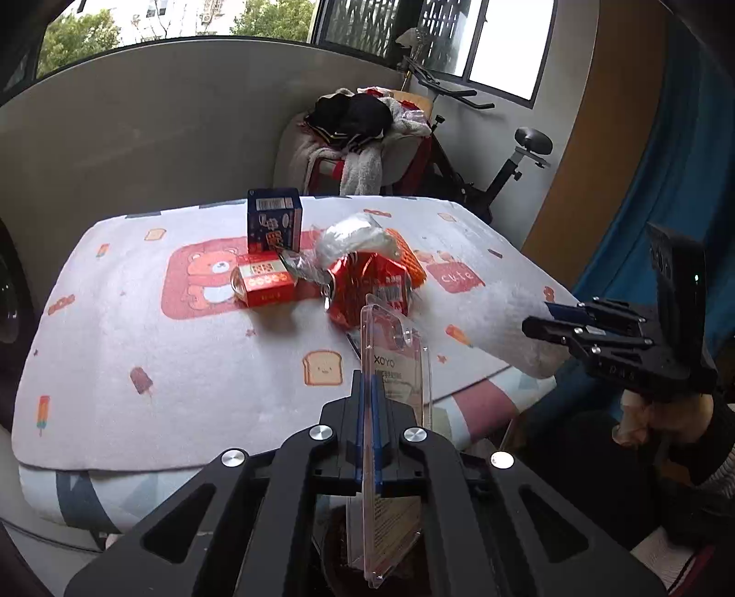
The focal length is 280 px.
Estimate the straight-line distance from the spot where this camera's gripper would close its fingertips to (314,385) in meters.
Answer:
0.154

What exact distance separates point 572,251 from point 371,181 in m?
0.843

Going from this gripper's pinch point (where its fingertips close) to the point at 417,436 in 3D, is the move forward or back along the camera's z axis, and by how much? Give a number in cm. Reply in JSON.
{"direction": "back", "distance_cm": 5.0}

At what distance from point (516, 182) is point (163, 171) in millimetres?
1741

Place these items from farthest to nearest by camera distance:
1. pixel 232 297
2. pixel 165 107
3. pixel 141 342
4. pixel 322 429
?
pixel 165 107 → pixel 232 297 → pixel 141 342 → pixel 322 429

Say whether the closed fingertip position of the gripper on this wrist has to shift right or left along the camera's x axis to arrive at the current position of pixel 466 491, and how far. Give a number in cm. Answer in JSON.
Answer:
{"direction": "right", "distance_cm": 2.5}

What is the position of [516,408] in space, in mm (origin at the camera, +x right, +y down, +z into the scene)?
(185, 127, 296)

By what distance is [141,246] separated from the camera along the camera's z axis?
0.373 metres

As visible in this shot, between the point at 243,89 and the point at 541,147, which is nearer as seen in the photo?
the point at 243,89

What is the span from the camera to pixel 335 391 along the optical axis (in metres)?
0.269

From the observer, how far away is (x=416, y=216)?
62.7 centimetres

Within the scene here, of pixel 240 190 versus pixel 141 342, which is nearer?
pixel 141 342

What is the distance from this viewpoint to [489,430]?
0.275 meters

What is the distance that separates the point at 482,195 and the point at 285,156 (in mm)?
1006

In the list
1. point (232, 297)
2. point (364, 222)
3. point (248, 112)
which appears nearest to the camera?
point (232, 297)

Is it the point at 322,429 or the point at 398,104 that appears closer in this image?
the point at 322,429

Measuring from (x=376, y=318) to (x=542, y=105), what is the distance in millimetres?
1743

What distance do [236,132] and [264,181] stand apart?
320 mm

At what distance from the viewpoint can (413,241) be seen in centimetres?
52.8

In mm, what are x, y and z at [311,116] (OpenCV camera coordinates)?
(-245, -851, 1052)

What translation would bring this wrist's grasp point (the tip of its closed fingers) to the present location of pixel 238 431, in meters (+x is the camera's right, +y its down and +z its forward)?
(-0.113, 0.078, 0.086)

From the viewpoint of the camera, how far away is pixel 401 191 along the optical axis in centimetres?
130.5

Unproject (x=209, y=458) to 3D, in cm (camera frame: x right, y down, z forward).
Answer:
(-13.5, 13.1, 19.0)

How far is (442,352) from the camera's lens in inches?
13.06

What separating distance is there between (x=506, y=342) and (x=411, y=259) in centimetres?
21.3

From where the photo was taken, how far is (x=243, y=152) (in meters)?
1.060

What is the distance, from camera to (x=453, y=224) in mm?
637
